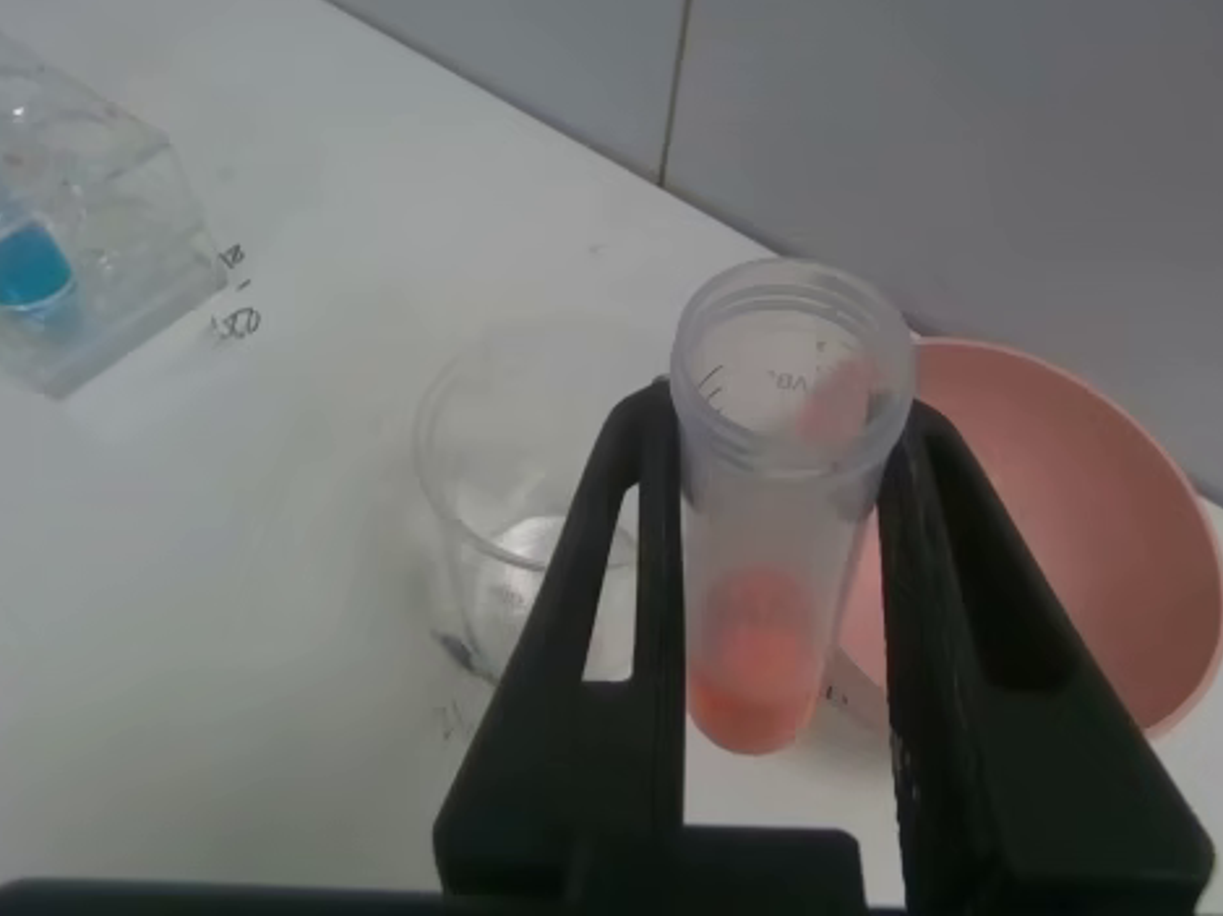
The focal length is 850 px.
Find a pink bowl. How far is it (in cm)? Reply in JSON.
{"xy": [1091, 486], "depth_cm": 31.9}
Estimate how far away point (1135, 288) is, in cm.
34.0
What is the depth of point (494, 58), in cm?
44.4
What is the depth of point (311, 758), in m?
0.27
